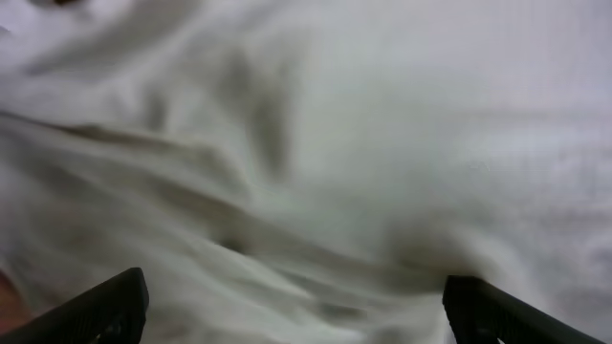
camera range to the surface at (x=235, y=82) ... 0.106m
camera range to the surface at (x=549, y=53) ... 0.077m
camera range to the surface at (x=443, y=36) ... 0.083m
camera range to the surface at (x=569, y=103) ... 0.079m
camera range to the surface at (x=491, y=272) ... 0.097m
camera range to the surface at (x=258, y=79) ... 0.103m
